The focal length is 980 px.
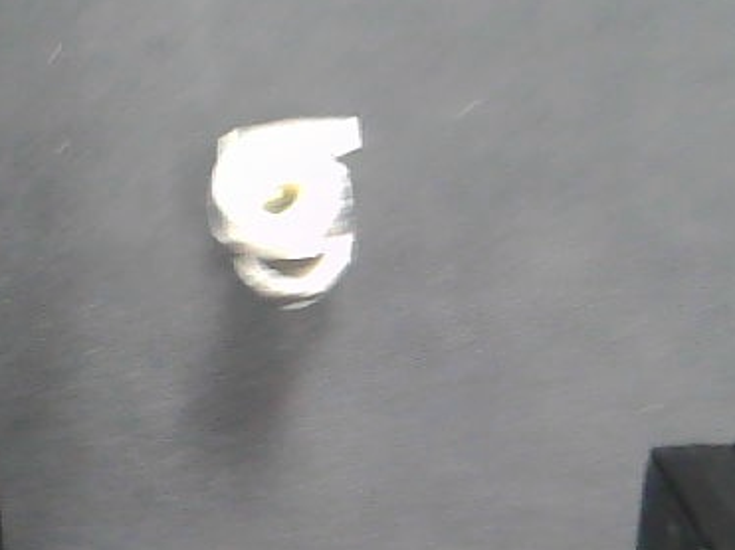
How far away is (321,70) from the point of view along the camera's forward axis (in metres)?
0.385

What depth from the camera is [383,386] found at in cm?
35.7

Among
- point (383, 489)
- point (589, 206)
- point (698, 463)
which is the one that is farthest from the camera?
point (589, 206)

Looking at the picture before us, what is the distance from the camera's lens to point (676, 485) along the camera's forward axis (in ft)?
0.335

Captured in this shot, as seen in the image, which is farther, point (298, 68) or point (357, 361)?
point (298, 68)

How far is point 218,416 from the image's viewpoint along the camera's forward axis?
0.356 metres

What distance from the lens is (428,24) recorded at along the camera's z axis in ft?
1.282

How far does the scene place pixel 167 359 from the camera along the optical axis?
36.0cm

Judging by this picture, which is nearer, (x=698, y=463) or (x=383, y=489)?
(x=698, y=463)

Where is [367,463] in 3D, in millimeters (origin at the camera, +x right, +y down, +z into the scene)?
(0, 67, 352)

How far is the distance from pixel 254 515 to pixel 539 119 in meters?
0.183

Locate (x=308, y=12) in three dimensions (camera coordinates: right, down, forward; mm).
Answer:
(-24, -107, 392)

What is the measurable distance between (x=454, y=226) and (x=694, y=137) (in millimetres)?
98

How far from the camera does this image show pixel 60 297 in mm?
365

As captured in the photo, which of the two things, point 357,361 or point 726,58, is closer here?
point 357,361

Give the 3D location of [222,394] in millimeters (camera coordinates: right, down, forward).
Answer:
(-53, 44, 358)

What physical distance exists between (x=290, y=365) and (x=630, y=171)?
14.8cm

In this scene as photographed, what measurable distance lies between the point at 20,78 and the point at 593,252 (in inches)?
9.31

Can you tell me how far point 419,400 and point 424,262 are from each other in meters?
0.051

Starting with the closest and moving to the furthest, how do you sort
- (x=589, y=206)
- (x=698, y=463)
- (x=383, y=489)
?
(x=698, y=463), (x=383, y=489), (x=589, y=206)

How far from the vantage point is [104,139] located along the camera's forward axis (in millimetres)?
380

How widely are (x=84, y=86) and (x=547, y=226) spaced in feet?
0.628

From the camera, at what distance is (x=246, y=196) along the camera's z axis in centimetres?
27.9
